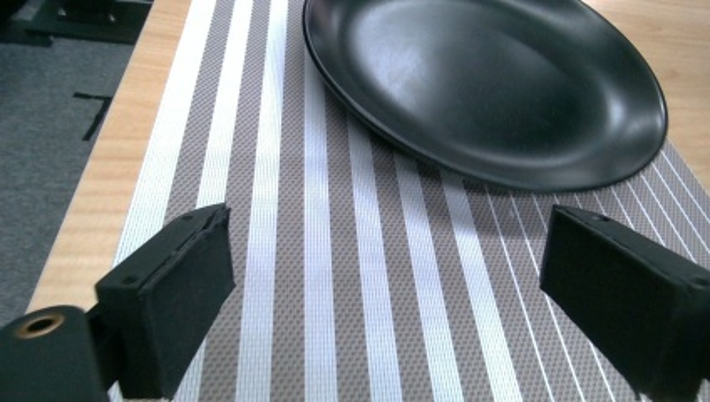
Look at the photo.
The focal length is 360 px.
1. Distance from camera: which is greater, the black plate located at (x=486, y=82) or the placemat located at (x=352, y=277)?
black plate
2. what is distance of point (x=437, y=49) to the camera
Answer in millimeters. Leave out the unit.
236
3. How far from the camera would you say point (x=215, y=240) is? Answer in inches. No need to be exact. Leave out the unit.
3
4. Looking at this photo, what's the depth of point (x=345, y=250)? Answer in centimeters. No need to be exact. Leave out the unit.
15
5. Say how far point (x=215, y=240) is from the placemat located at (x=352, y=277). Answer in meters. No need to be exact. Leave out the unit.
0.08
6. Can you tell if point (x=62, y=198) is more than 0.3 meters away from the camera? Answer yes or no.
Yes
